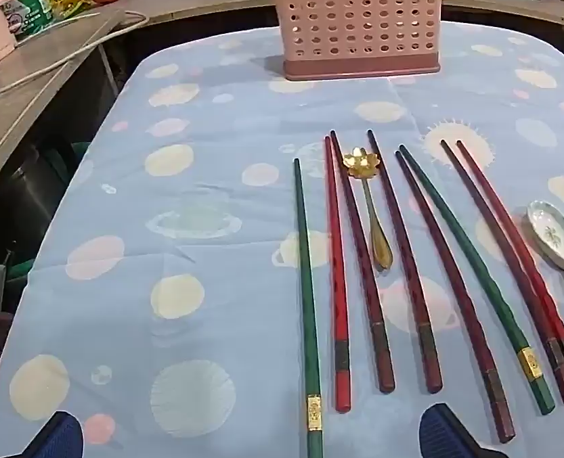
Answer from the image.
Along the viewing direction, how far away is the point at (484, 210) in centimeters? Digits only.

28.2

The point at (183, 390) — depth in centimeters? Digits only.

20.9

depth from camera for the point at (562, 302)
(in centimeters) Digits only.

22.3

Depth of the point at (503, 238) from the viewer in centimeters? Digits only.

26.1

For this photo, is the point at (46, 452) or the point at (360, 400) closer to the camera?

point at (46, 452)

